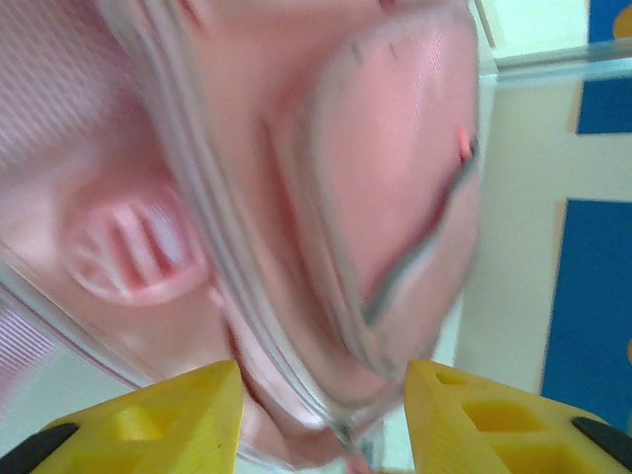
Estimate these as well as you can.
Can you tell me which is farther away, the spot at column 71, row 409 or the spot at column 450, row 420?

The spot at column 71, row 409.

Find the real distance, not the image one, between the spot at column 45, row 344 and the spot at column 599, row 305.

70.9 cm.

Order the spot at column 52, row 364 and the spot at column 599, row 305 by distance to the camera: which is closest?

The spot at column 52, row 364.

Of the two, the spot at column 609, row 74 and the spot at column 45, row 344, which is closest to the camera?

The spot at column 45, row 344.

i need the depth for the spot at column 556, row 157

66.1 cm.

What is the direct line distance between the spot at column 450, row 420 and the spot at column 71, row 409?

15.2 cm.

